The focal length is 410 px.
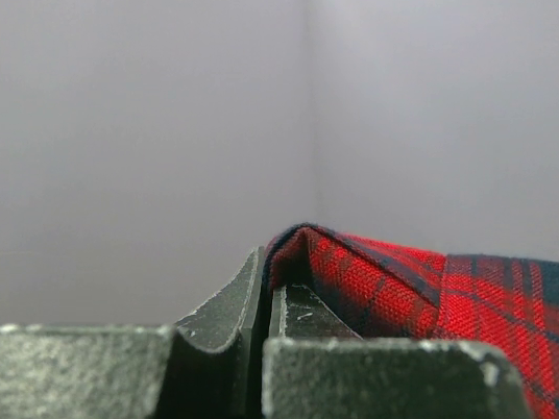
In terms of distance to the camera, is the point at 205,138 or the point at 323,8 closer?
the point at 205,138

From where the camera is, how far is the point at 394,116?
0.632 meters

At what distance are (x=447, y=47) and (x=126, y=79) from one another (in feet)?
1.389

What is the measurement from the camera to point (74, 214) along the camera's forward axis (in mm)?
387

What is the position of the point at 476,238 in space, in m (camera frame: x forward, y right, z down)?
(0.632, 0.310, 0.045)

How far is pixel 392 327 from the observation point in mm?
104

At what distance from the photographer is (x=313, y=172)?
2.381ft

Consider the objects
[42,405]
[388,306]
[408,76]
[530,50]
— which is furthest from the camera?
[408,76]

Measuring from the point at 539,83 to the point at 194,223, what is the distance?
47.7cm

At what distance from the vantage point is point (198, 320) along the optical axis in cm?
8.2

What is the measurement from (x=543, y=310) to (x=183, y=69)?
1.453ft

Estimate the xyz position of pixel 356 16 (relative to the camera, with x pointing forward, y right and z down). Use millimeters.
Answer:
(609, 115, -291)

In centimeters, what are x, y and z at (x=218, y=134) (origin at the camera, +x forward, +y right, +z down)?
(52.5, -7.8, -9.5)

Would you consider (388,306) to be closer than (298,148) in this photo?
Yes

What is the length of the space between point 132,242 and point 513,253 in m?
0.543

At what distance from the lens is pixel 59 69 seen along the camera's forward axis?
1.174 feet

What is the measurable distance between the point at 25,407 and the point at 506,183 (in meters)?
0.651

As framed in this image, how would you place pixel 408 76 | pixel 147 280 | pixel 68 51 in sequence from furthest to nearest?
1. pixel 408 76
2. pixel 147 280
3. pixel 68 51

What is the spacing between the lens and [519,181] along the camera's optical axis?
567 mm

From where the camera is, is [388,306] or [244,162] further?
[244,162]

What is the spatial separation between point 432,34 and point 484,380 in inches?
24.49

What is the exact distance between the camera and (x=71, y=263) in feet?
1.283

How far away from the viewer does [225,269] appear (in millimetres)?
574
